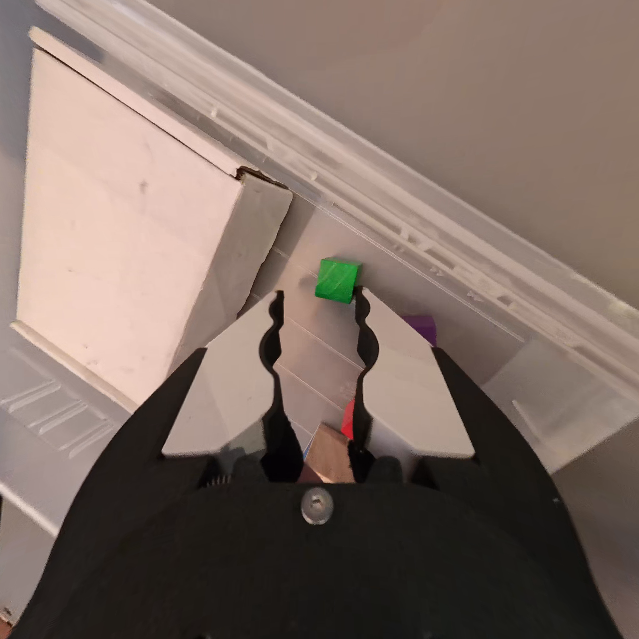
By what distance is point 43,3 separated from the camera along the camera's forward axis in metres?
0.09

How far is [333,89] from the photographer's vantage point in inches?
5.29

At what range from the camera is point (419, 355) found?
0.293 feet

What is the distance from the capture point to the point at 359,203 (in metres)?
0.09

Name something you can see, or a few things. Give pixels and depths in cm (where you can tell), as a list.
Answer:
- red cube [347, 420]
- wooden cube [328, 456]: 17.0 cm
- clear plastic bin [398, 207]
- purple cube [423, 326]
- shut white mailer box [114, 242]: 13.0 cm

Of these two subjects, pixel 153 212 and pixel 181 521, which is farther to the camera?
pixel 153 212

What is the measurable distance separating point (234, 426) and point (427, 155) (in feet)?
0.48

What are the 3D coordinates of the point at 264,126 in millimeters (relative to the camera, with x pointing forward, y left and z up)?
(87, 18, 62)

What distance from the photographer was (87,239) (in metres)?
0.13

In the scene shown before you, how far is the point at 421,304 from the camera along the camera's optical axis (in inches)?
6.02

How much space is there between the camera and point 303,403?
0.636ft

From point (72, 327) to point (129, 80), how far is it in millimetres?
151

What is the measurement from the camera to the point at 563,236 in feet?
0.41

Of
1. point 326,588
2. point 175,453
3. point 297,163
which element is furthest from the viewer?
point 297,163

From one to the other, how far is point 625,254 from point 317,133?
15.0cm

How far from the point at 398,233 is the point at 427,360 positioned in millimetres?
46

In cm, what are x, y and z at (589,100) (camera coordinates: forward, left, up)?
(11.1, -11.2, 9.1)

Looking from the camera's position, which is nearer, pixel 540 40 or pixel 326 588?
pixel 326 588
